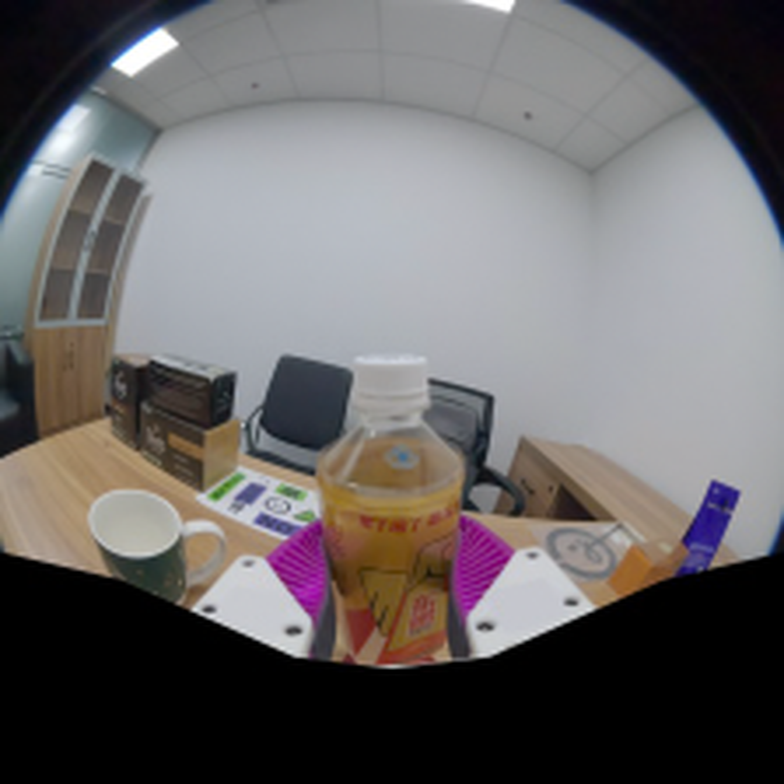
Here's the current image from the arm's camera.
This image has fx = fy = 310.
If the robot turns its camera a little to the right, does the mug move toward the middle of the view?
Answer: No.
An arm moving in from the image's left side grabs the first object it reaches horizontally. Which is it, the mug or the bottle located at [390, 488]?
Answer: The mug.
